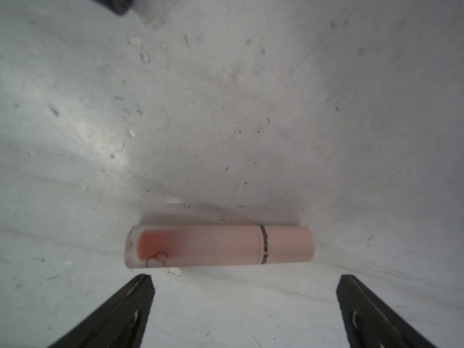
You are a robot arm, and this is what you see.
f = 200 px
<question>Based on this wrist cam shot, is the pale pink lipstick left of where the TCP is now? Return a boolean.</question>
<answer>true</answer>
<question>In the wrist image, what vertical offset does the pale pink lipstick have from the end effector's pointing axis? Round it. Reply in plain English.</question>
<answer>Should be 2 centimeters up.</answer>
